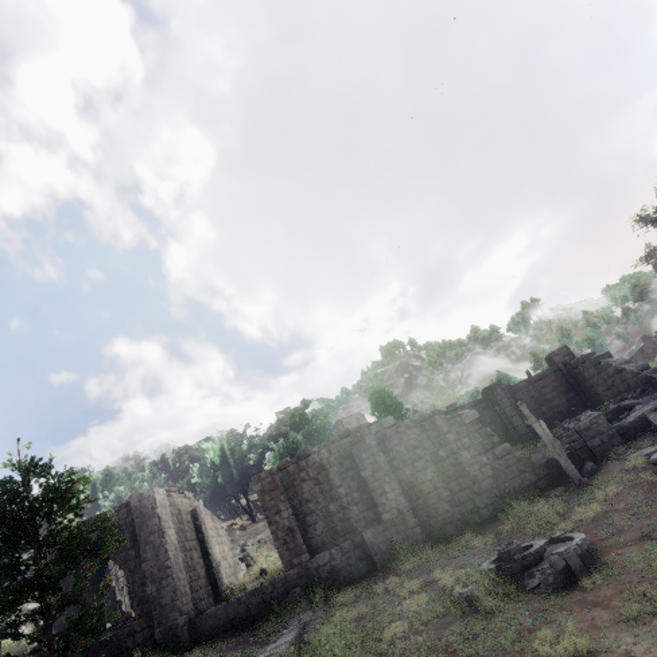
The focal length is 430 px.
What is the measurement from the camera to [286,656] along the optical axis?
41.6 ft

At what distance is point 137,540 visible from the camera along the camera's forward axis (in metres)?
20.3

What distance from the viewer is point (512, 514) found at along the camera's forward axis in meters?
17.7

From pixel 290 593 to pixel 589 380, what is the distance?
2125cm

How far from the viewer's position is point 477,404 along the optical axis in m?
30.4

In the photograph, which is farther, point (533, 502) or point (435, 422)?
point (435, 422)

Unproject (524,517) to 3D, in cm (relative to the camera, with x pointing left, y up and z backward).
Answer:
(-721, -709, -1719)

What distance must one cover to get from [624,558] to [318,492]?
1234 cm

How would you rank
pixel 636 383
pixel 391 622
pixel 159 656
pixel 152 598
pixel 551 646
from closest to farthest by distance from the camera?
1. pixel 551 646
2. pixel 391 622
3. pixel 159 656
4. pixel 152 598
5. pixel 636 383

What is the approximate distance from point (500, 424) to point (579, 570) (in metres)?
18.8

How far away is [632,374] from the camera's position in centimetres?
2368

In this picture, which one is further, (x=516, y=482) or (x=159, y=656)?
(x=516, y=482)

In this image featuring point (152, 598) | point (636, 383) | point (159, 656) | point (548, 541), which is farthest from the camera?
point (636, 383)

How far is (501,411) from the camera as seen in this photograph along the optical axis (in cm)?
2981

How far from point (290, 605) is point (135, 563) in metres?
7.83

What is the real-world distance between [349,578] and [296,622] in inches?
154

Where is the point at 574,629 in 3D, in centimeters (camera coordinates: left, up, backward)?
(-500, -622, -969)

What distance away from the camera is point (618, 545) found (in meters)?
12.5

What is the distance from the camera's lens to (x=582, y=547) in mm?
12230

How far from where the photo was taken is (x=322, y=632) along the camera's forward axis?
13686mm

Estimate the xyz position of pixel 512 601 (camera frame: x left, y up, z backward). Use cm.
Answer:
(-465, -704, -1193)

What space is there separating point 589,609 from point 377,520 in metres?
11.0

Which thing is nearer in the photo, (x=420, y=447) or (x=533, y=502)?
(x=533, y=502)
